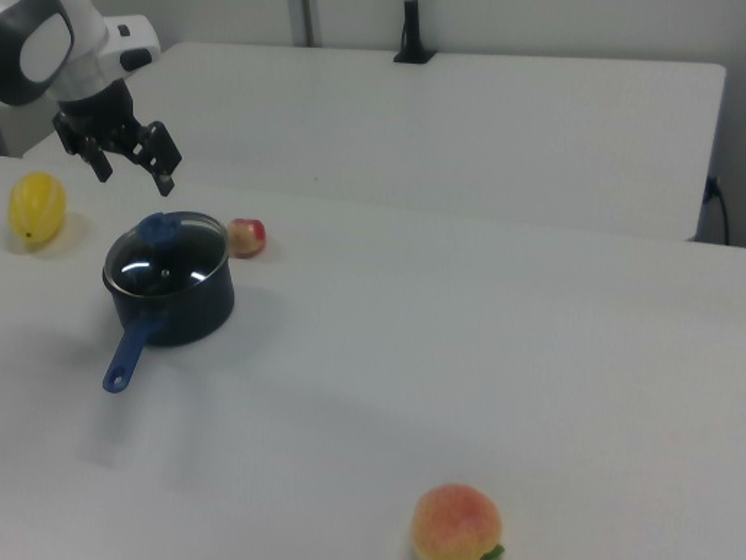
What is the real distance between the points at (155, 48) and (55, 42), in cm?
12.9
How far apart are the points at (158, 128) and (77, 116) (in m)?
0.09
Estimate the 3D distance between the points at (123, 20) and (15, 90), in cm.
18.5
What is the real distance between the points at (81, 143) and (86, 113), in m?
0.12
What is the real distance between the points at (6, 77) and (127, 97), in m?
0.20
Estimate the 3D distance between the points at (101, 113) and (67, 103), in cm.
3.7
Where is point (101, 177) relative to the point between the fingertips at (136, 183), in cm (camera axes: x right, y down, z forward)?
-4.4, -0.8, 0.8
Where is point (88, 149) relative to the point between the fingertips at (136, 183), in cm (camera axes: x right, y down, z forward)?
-4.8, -3.6, -4.6
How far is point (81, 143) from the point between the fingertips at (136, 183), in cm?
7.9
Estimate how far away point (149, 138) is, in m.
0.95
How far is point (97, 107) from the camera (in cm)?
92.6
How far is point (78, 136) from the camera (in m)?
1.05
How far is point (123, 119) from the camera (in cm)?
95.4
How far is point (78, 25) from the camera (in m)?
0.86
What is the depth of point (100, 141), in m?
1.00
